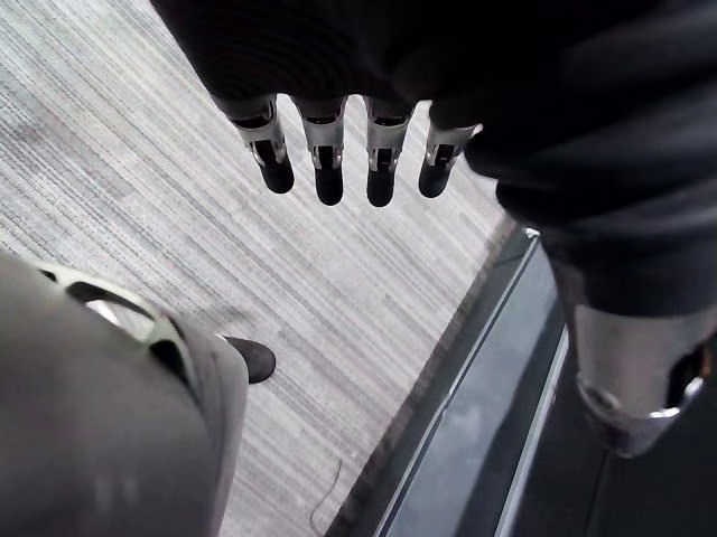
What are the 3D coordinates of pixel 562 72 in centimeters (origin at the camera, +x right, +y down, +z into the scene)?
(2.7, -2.9, 4.9)

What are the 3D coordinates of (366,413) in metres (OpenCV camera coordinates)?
(-0.005, 0.235, 0.595)

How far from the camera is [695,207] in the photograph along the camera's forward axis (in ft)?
0.176

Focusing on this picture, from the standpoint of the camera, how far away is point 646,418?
0.087 metres

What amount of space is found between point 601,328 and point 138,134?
2.228 ft

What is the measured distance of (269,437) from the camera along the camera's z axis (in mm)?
521

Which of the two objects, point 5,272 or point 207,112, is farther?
point 207,112

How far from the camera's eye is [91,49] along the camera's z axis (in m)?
0.549

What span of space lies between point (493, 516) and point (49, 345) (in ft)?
1.878

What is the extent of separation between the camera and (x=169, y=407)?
0.134 m

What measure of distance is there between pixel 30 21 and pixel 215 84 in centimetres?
74.0

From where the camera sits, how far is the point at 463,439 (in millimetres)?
510

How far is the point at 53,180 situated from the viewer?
1.594 ft

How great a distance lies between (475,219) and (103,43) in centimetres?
79.4

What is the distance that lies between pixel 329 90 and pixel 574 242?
6.9 cm

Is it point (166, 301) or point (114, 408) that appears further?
point (166, 301)

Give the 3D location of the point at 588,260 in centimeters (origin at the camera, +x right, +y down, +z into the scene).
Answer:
(4.3, -0.4, 6.8)

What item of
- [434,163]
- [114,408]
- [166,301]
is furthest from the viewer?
[166,301]

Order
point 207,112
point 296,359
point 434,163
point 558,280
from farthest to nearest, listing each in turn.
point 207,112, point 296,359, point 434,163, point 558,280

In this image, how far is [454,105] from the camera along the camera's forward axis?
6.7 cm

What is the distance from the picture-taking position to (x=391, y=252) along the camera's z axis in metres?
0.703

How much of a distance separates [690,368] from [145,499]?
0.162 metres

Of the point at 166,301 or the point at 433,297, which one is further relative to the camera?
the point at 433,297
